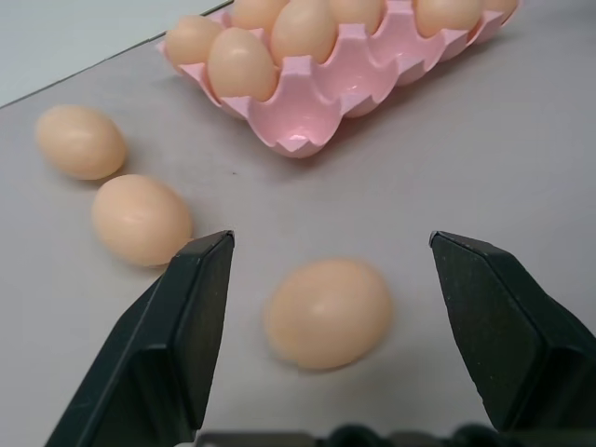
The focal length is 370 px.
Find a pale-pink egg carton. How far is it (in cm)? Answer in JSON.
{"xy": [315, 95], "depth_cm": 19.8}
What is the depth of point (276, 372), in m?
0.129
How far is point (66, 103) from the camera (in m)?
0.228
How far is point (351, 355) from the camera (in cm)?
12.9
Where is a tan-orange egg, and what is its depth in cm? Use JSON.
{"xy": [330, 312], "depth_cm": 13.0}
